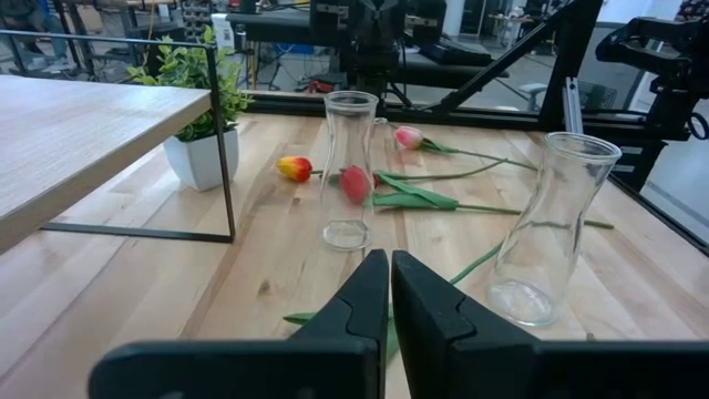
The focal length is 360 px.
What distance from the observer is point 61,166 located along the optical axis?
0.526ft

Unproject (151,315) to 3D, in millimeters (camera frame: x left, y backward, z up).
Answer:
(158, -272, -86)

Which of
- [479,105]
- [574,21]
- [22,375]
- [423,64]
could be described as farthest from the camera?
[423,64]

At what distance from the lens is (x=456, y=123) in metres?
0.71

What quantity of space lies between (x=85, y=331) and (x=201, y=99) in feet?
0.61

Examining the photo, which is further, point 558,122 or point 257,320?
point 558,122

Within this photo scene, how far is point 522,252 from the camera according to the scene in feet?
0.96

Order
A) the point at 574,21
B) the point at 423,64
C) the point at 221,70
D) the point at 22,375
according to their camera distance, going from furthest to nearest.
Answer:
the point at 423,64, the point at 574,21, the point at 221,70, the point at 22,375

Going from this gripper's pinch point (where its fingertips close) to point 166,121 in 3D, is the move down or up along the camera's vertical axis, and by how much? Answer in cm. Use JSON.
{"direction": "up", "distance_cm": 7.0}

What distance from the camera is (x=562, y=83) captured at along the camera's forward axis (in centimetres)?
66.8

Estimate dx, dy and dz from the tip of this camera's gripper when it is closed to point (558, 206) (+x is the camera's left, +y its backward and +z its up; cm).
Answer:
(-13.5, -14.8, 1.7)

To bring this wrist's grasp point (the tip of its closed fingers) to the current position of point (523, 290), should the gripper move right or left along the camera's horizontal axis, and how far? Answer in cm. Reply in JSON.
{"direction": "right", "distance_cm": 13.0}

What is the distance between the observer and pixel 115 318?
26.7cm

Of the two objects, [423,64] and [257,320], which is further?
[423,64]

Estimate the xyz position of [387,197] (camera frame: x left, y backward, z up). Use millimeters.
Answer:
(-36, -440, 7)

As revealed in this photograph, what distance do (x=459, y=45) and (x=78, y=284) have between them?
1.03 meters

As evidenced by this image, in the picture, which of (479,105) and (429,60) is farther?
(429,60)

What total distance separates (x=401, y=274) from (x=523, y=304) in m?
0.26

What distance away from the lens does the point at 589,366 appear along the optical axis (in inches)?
1.38

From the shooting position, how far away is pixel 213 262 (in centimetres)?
32.9

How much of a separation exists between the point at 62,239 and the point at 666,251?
62.3cm

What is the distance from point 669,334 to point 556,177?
0.562 ft

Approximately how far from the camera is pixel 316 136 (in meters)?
0.62

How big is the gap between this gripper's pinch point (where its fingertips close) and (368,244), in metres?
0.26

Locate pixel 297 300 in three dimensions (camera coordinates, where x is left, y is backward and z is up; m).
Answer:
(0.050, -0.296, -0.081)

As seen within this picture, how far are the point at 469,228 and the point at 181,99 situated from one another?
0.31 m

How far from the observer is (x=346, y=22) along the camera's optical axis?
1.672ft
